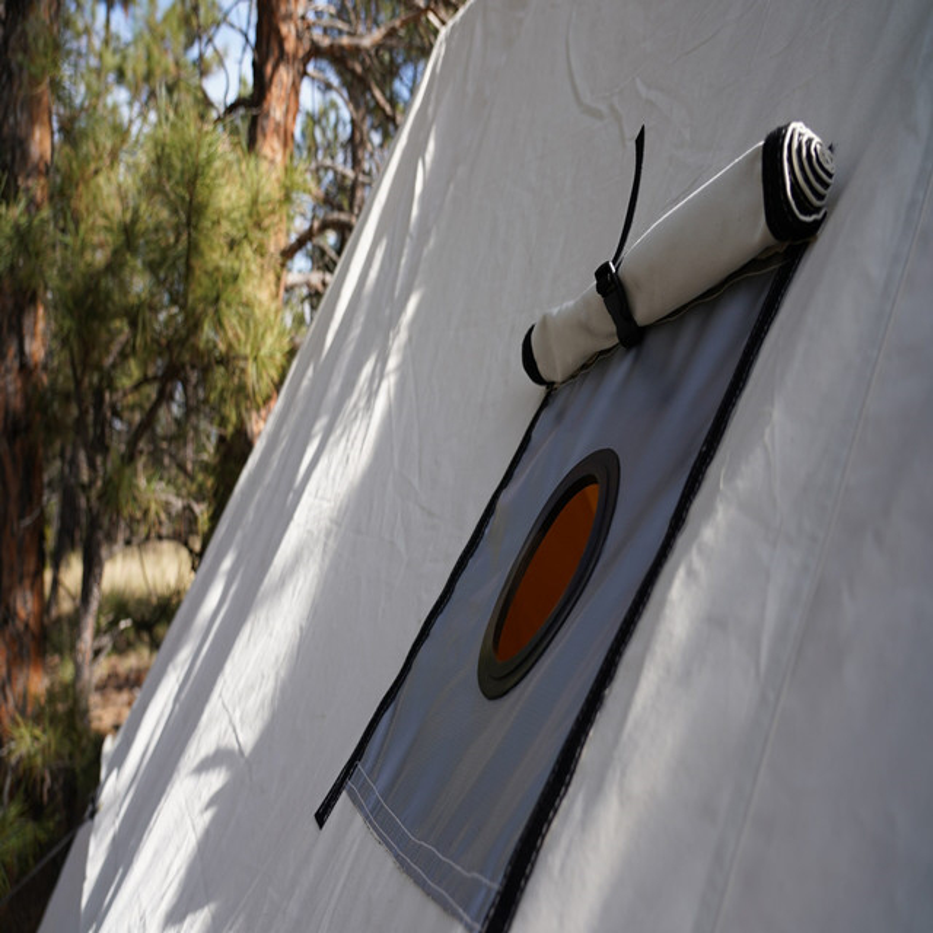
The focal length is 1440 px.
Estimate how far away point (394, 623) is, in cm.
187.4
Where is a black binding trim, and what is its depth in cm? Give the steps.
Location: (429, 621)
Opposite edges: (319, 827), (551, 389)
Span in the image = sqrt((551 - 319)**2 + (827 - 389)**2) = 496 px
Real span ~ 58.8 cm
Distance = focal length * real span / span in the image = 1440 * 58.8 / 496 = 170.7 cm
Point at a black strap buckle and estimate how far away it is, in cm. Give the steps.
Location: (617, 305)
Opposite edges: (602, 264), (633, 346)
Span in the image = sqrt((633 - 602)**2 + (346 - 264)**2) = 88 px
Real span ~ 9.5 cm
Distance = focal length * real span / span in the image = 1440 * 9.5 / 88 = 155.5 cm
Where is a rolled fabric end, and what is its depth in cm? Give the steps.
Location: (693, 248)
Opposite edges: (526, 371), (827, 149)
Span in the image = sqrt((827 - 526)**2 + (371 - 149)**2) = 374 px
Real span ~ 36.7 cm
Distance = focal length * real span / span in the image = 1440 * 36.7 / 374 = 141.3 cm
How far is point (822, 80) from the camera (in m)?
1.425
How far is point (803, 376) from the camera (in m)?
1.215
